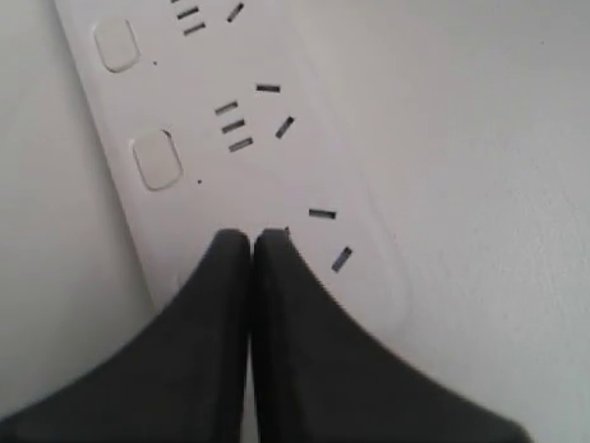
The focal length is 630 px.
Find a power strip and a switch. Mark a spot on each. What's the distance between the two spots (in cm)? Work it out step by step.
Power strip: at (220, 138), depth ≈ 19.3 cm
Switch: at (155, 151), depth ≈ 19.5 cm
Difference across the image ≈ 2.1 cm
Depth difference = 19.5 − 19.3 = 0.2 cm
Distance = √(difference across the image² + depth difference²) = √(2.1² + 0.2²) = 2.1 cm
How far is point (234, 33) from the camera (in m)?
0.20
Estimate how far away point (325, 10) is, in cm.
22.8
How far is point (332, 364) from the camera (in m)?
0.07
